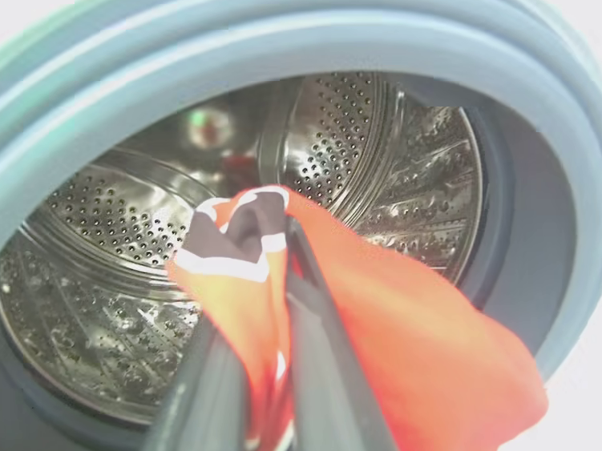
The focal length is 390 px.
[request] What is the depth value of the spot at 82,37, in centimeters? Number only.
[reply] 9.1
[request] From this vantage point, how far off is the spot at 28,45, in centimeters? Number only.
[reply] 9.0
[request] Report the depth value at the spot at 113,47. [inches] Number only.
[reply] 3.7
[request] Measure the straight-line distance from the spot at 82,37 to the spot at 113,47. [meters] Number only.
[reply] 0.008
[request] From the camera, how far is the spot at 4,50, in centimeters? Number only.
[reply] 8.9
